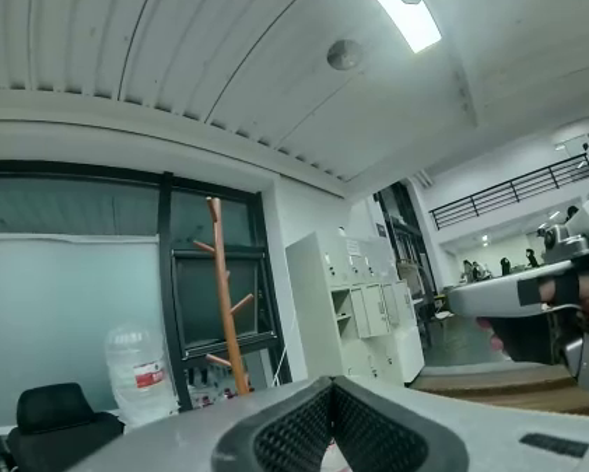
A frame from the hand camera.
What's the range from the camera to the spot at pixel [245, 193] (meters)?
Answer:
2.398 meters
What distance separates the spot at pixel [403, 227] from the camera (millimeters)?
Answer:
5423 millimeters
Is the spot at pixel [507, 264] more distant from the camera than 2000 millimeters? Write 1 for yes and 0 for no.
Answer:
1
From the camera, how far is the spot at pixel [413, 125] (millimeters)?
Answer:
2050 millimeters
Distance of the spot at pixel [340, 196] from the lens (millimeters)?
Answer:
3031 millimeters
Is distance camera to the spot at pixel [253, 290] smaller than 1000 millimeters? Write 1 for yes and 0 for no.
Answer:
0
